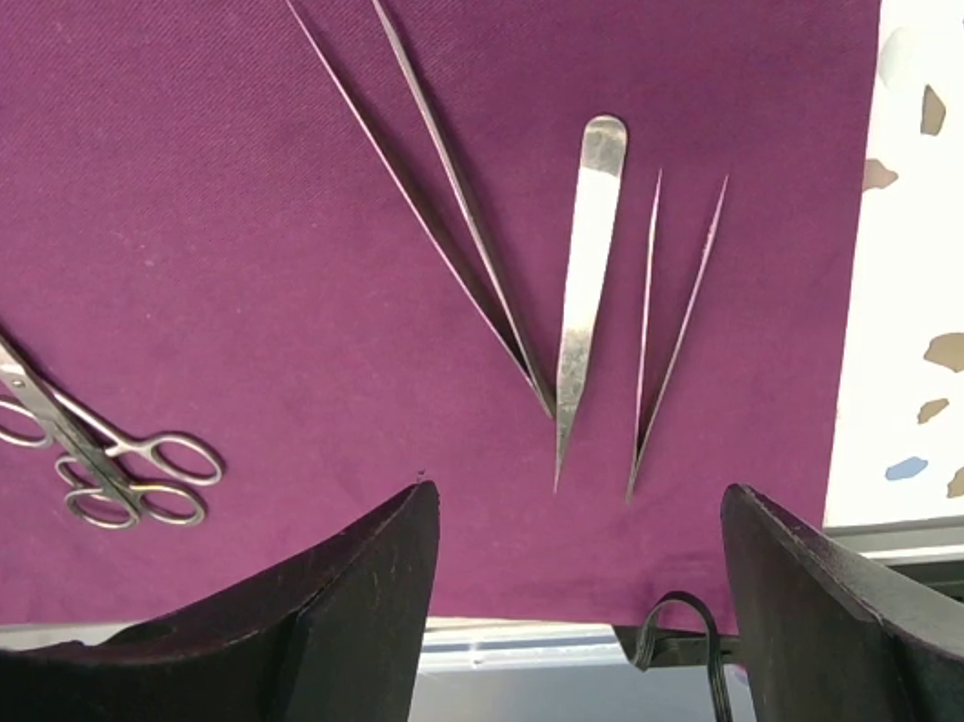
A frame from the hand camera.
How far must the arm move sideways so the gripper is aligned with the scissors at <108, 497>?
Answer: 19.3 centimetres left
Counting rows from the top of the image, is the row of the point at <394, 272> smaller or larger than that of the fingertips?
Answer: smaller
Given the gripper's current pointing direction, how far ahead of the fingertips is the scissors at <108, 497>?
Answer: 7.5 centimetres
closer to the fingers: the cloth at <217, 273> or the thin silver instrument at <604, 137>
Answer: the thin silver instrument
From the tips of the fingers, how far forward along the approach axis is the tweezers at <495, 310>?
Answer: 7.2 centimetres
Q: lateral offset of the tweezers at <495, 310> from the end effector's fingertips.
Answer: 2.5 centimetres left
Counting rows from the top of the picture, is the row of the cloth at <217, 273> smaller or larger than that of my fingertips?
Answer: smaller
